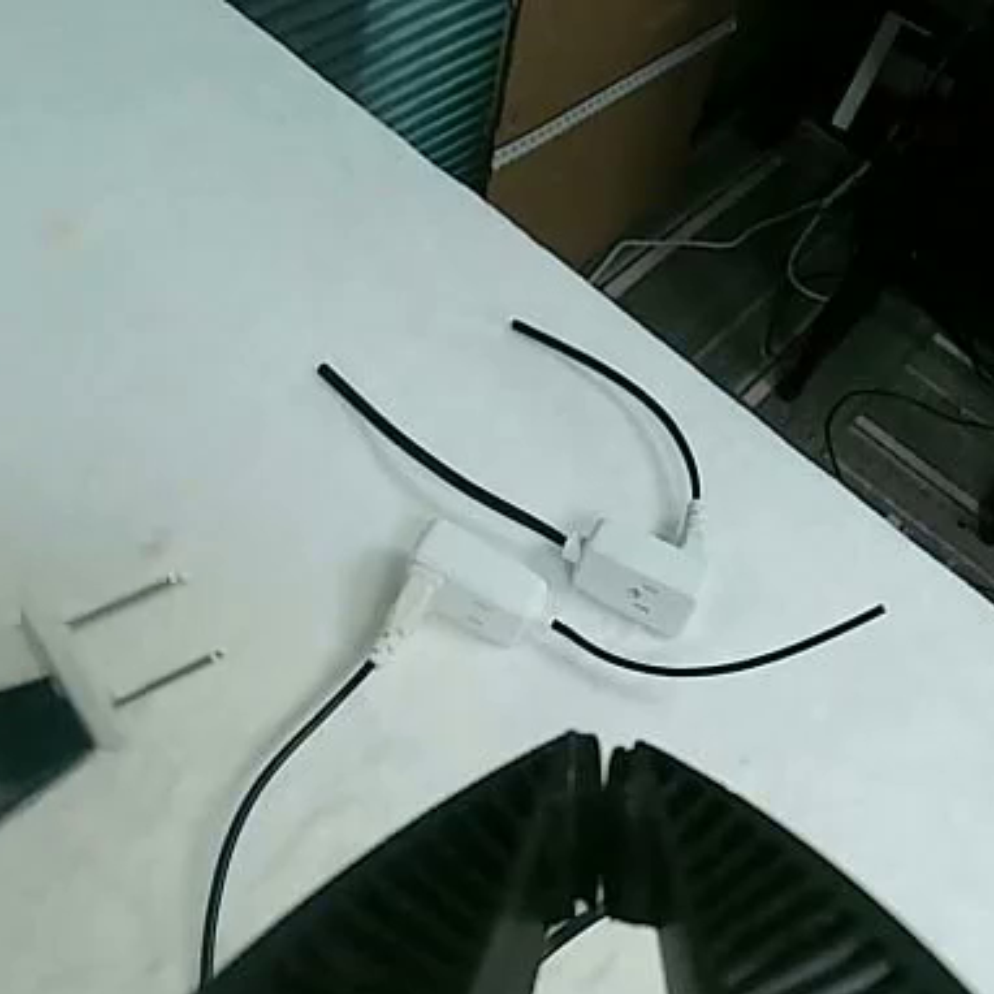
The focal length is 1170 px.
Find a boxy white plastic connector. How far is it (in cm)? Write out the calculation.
Position in the image: (649, 578)
Endpoints: (577, 588), (702, 564)
Apparent size = √((702 − 577)² + (588 − 564)²) = 127 px
True size ≈ 5.0 cm
Depth = focal length × true size / apparent size = 1170 × 5.0 / 127 = 46.1 cm
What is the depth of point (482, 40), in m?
1.222
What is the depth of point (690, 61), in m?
1.640
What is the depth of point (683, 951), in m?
0.107
